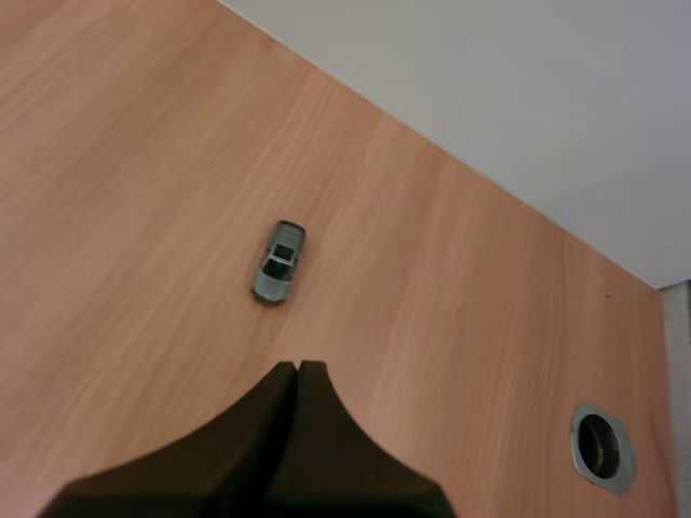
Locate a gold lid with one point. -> Can't see any gold lid
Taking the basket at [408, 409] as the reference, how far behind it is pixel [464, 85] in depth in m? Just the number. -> No basket in this image
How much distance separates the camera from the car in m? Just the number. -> 0.302
